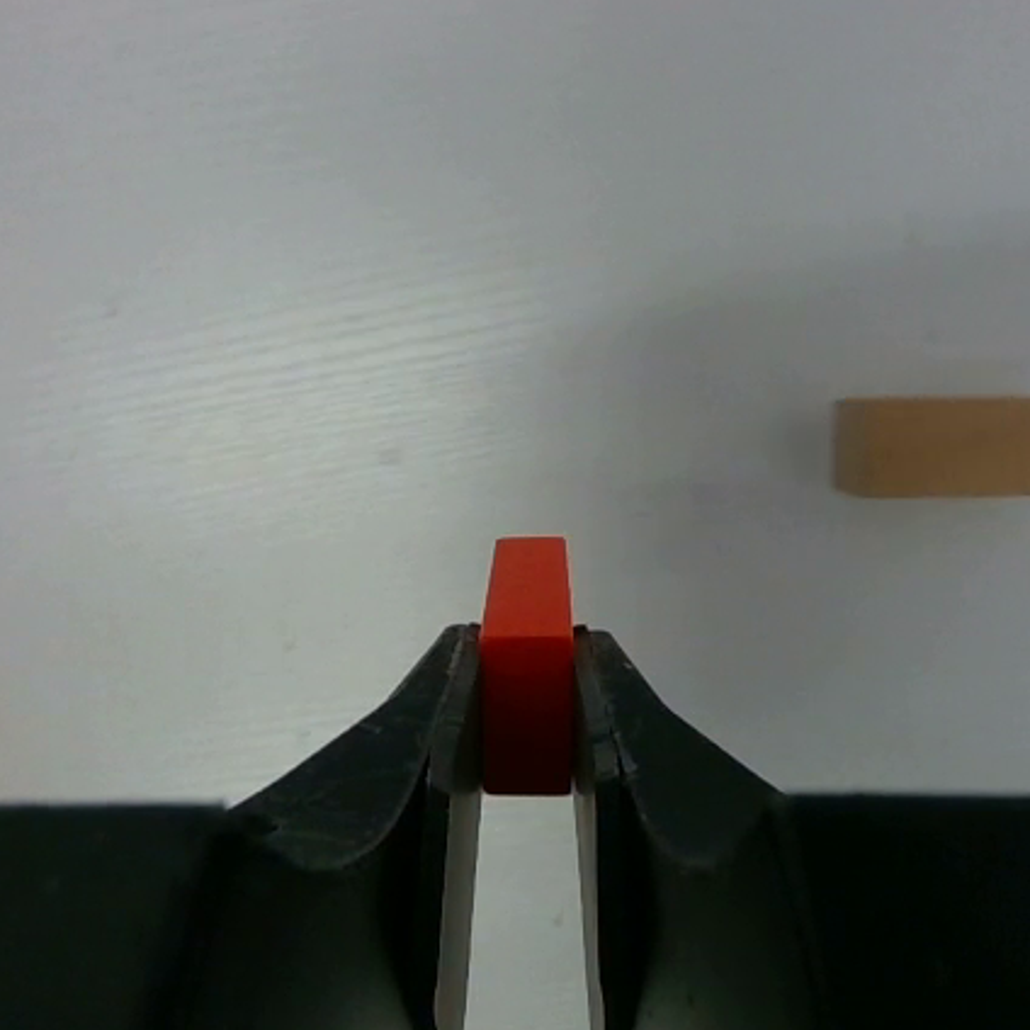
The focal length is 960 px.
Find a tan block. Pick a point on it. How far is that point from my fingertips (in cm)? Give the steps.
Where the fingertips would meet: pixel (526, 650), depth ≈ 14.9 cm
Tan block: pixel (904, 448), depth ≈ 23.3 cm
Forward = object depth - fingertip depth = 23.3 - 14.9 = 8.4 cm
Right of the fingertips ≈ 9.2 cm
Down from the fingertips ≈ -3.7 cm
Straight-line distance = √(forward² + right² + down²) = √(8.4² + 9.2² + (-3.7)²) = 13.0 cm
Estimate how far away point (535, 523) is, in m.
0.261
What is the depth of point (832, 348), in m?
0.253
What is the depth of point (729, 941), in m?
0.042
